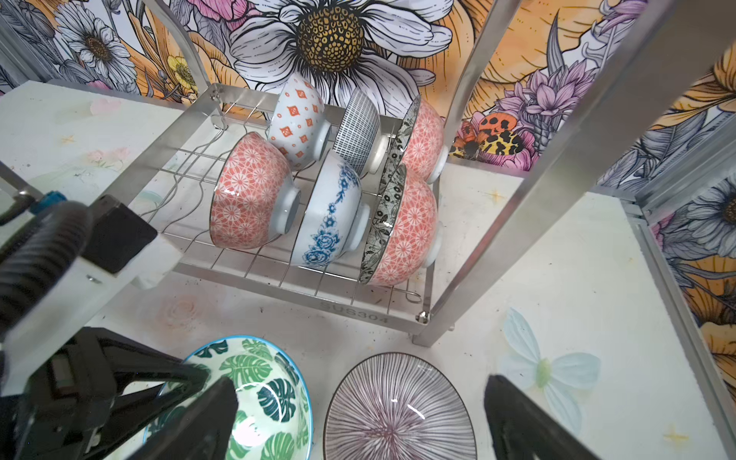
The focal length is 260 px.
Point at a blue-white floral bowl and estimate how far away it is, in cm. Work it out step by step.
Position in the image: (335, 216)
Edges: (319, 266), (352, 169)
Apparent size = √((352 − 319)² + (266 − 169)²) = 102 px
True size ≈ 9.0 cm
Depth = focal length × true size ÷ apparent size = 260 × 9.0 ÷ 102 = 22.9 cm
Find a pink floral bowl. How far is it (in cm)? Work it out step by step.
Position in the image: (254, 208)
Edges: (241, 249), (272, 145)
Apparent size = √((272 − 241)² + (249 − 145)²) = 109 px
True size ≈ 9.9 cm
Depth = focal length × true size ÷ apparent size = 260 × 9.9 ÷ 109 = 23.6 cm
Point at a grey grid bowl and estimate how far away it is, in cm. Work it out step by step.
Position in the image: (361, 120)
Edges: (340, 125), (374, 137)
Apparent size = √((374 − 340)² + (137 − 125)²) = 36 px
True size ≈ 4.2 cm
Depth = focal length × true size ÷ apparent size = 260 × 4.2 ÷ 36 = 30.3 cm
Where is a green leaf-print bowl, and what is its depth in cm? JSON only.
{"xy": [272, 428], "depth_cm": 22.2}
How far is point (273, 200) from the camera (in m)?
0.240
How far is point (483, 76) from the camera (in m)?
0.368
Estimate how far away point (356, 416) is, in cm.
22.4
